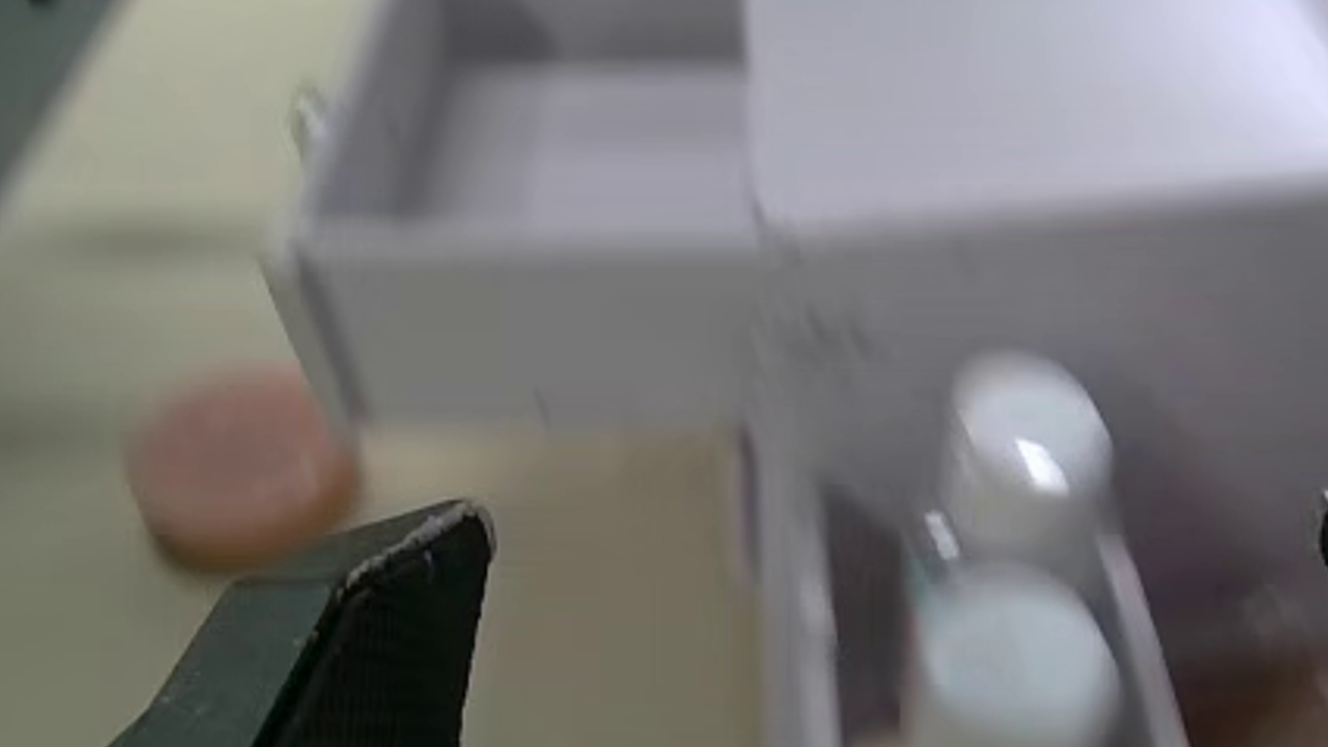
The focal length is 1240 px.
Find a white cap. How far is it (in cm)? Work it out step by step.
Location: (1020, 682)
Endpoints: (907, 727), (1103, 744)
Size in pixels = √((1103 - 907)² + (744 - 727)²) = 197 px
Actual size ≈ 2.6 cm
Distance from the camera = focal length × actual size / size in pixels = 1240 × 2.6 / 197 = 16.4 cm
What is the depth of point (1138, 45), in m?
0.239
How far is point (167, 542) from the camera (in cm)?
29.8
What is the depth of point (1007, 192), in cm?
20.6
